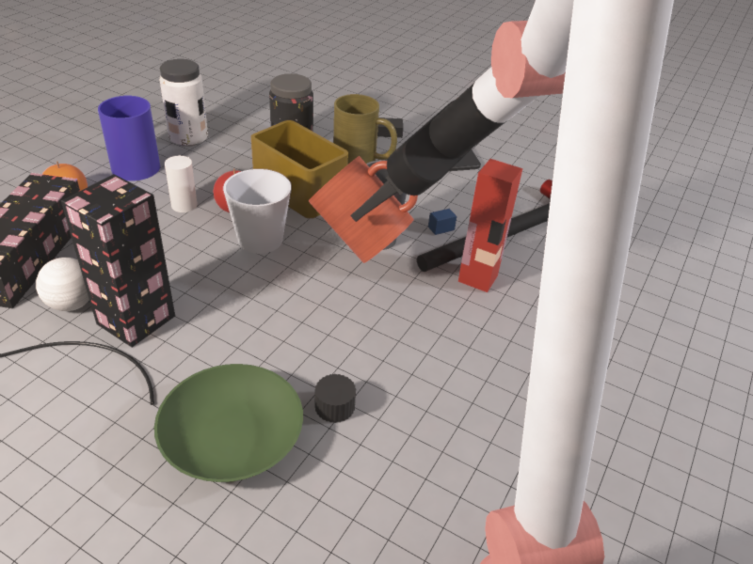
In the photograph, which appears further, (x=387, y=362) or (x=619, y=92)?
(x=387, y=362)

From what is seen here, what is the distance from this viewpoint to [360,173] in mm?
837

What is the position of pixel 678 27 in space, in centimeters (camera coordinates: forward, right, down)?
(177.0, 77.5, -65.4)

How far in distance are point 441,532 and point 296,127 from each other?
0.67 meters

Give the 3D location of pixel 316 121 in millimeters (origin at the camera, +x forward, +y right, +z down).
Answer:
(1277, -111, -297)

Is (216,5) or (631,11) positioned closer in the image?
(631,11)

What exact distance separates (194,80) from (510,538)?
0.89 m

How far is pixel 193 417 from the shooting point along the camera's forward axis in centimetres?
74.8

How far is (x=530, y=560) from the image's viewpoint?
50.4 centimetres

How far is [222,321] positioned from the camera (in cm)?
87.1

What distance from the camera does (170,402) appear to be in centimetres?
73.8

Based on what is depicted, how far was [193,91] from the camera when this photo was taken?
112.0cm

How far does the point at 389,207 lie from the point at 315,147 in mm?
289

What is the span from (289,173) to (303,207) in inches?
2.14

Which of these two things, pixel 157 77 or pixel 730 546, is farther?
pixel 157 77

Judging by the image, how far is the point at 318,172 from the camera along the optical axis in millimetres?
1002

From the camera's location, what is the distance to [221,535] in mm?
655
